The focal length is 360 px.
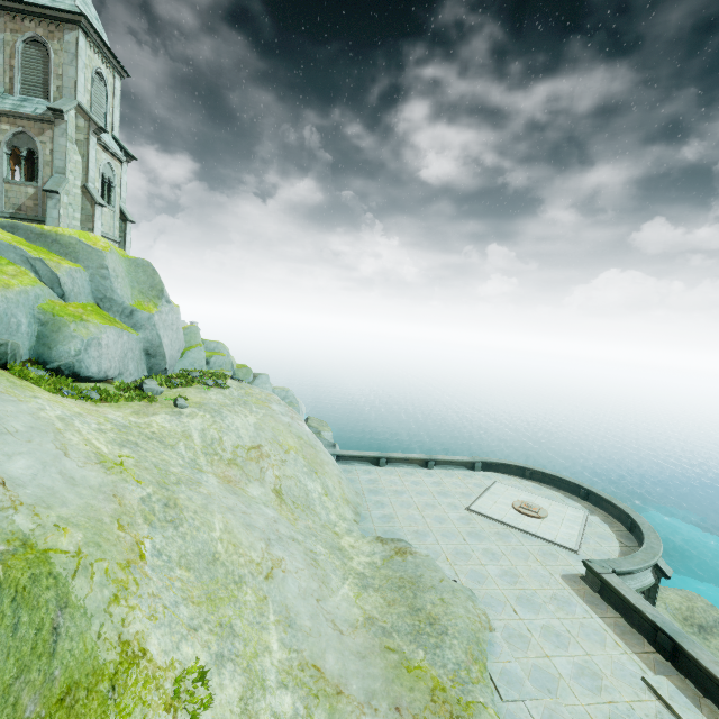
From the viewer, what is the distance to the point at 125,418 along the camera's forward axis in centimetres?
1427

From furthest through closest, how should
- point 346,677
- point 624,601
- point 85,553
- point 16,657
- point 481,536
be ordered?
1. point 481,536
2. point 624,601
3. point 346,677
4. point 85,553
5. point 16,657

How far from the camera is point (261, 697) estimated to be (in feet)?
27.2

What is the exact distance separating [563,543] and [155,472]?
63.1 feet

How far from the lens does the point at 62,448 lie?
30.8 ft

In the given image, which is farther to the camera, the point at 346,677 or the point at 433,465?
the point at 433,465

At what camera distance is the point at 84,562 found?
737 centimetres

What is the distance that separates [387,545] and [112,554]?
11654 millimetres

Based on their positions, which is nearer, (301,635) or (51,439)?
(51,439)

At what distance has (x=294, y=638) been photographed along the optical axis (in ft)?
32.9

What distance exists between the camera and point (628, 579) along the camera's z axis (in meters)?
15.8

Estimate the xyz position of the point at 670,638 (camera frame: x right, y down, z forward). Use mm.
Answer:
(10396, 9343, 12031)

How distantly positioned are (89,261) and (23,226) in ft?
10.9

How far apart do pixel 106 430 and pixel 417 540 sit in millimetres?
14065

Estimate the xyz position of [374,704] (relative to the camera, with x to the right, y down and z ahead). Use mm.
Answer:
(384, 8746, 9102)

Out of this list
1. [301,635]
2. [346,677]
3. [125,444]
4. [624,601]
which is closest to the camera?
[346,677]

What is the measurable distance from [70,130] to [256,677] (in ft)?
100

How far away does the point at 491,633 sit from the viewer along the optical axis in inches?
484

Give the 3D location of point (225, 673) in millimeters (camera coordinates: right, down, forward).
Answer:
(-3055, 7144, 8180)

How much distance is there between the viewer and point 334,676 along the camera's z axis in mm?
9477

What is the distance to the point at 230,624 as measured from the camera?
9.17 m

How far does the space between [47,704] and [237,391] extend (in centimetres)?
1674

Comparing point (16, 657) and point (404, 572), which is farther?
point (404, 572)
